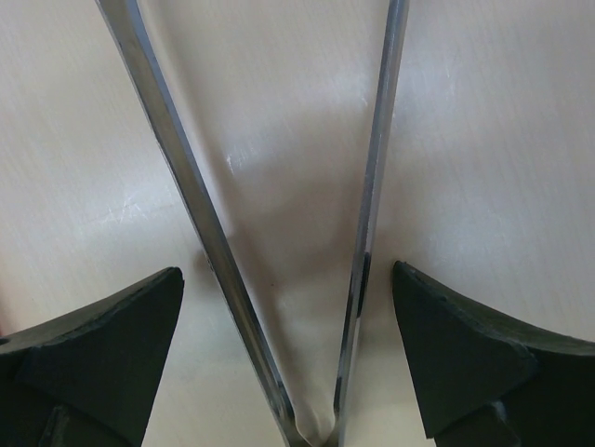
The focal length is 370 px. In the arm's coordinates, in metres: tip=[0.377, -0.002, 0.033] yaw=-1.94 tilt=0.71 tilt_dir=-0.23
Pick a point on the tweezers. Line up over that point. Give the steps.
Tweezers: at (123, 16)
Going straight down, the gripper lands at: (286, 273)
Offset right in the picture ≈ -0.061 m
Offset up in the picture ≈ 0.101 m
Picture right, in the arm's axes = (cos(yaw), sin(yaw)) = (cos(-1.94), sin(-1.94)) = (-0.361, -0.933)
Picture up, in the arm's axes = (-sin(yaw), cos(yaw)) = (0.933, -0.361)
Move = offset right · picture right + offset up · picture up = -0.061 · (-0.361, -0.933) + 0.101 · (0.933, -0.361) = (0.116, 0.020) m
Goal = tip + move = (0.377, -0.002) + (0.116, 0.020) = (0.493, 0.018) m
Distance to move = √(0.116² + 0.020²) = 0.118 m
Lined up before moving (within 0.02 m)? 0.118 ≥ 0.02, so no
